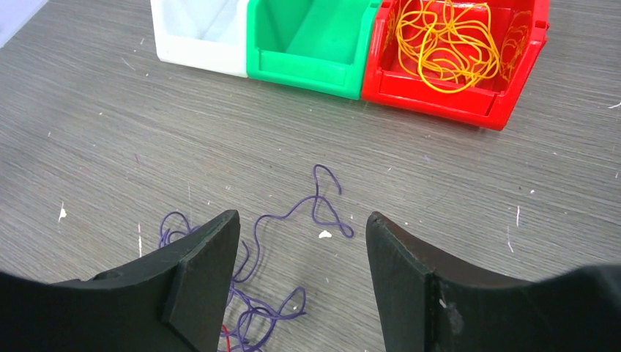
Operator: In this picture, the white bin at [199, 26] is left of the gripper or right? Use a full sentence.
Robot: The white bin at [199, 26] is positioned to the gripper's left.
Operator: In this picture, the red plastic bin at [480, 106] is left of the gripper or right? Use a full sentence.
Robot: The red plastic bin at [480, 106] is positioned to the gripper's right.
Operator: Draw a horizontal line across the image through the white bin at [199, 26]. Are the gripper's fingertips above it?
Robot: No.
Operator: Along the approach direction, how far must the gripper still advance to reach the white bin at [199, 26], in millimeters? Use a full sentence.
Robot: In the gripper's forward direction, the gap from the tips to the white bin at [199, 26] measures 313 mm.
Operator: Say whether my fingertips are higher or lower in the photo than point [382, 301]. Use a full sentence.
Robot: In the photo, the fingertips appear higher than point [382, 301].
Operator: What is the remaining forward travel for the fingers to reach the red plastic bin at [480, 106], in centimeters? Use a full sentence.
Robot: Depth-wise, along the approach, the red plastic bin at [480, 106] lies in front of the fingers by 12.3 cm.
